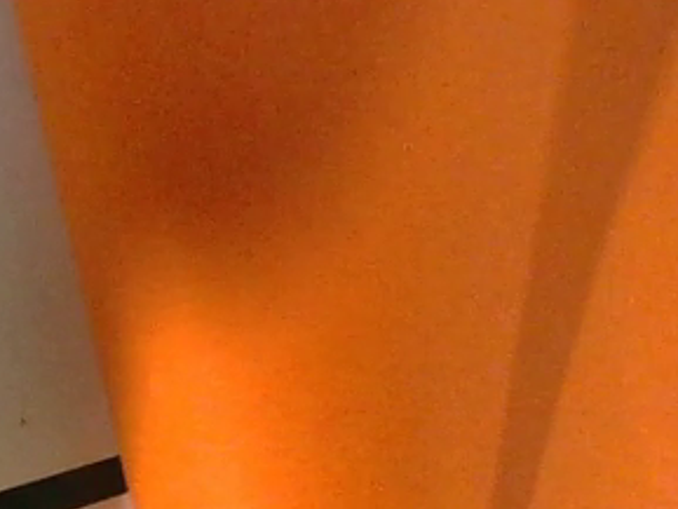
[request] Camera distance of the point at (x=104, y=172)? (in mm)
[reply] It's 77 mm away.
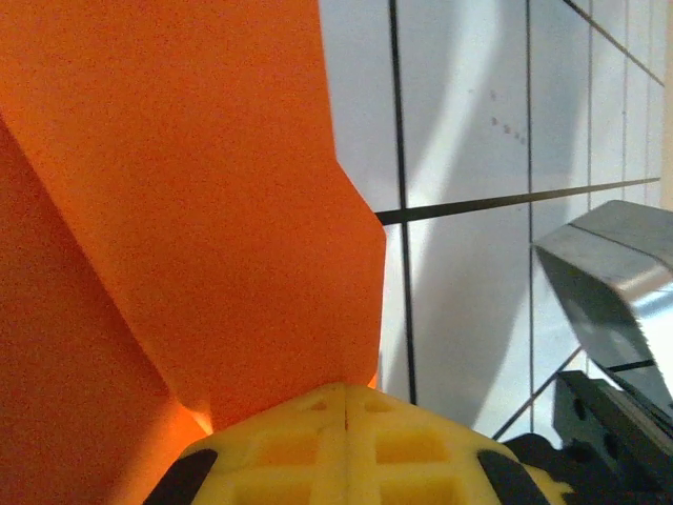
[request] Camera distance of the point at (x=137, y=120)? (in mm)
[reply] It's 62 mm away.
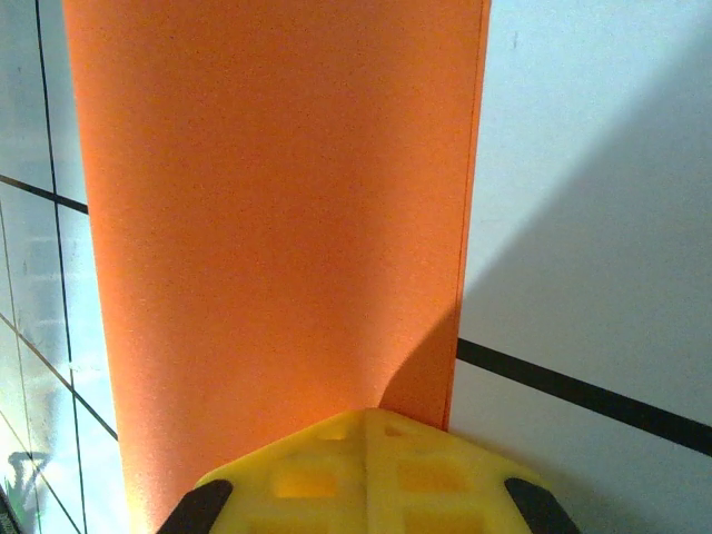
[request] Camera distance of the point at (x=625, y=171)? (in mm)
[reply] It's 58 mm away.
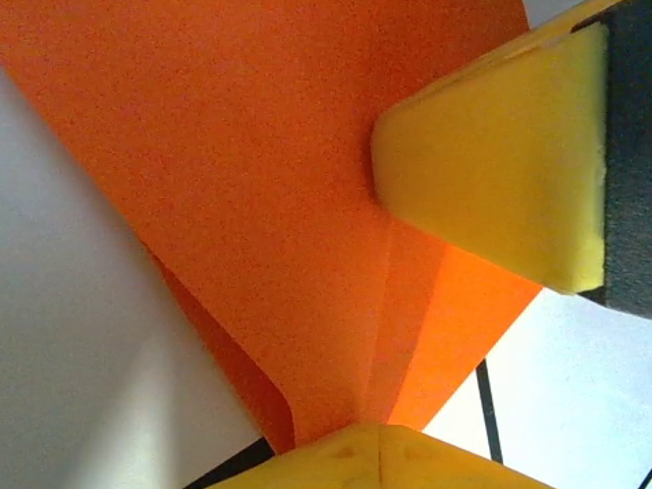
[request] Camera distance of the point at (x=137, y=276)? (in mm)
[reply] It's 70 mm away.
